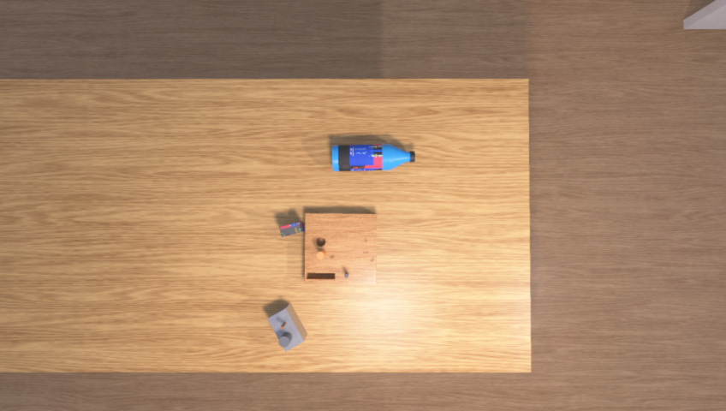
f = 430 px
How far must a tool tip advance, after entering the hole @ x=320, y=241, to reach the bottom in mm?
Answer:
29 millimeters
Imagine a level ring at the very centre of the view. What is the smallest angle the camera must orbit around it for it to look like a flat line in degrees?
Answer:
89°
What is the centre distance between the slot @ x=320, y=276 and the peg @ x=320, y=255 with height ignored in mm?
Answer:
61 millimeters
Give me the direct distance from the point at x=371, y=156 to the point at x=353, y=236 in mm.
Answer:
216 millimeters
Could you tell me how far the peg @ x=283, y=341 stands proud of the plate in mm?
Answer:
40 millimeters
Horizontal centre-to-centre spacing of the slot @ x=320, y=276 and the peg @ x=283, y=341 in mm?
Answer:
172 millimeters
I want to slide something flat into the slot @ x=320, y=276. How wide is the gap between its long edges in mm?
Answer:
17 millimeters
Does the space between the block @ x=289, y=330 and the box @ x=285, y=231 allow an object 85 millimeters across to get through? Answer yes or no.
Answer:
Yes
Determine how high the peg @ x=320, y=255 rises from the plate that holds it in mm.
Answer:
68 millimeters
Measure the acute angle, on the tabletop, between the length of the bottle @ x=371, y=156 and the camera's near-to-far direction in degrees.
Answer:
90°
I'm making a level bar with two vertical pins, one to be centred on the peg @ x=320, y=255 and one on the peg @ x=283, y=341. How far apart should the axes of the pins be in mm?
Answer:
229 millimeters
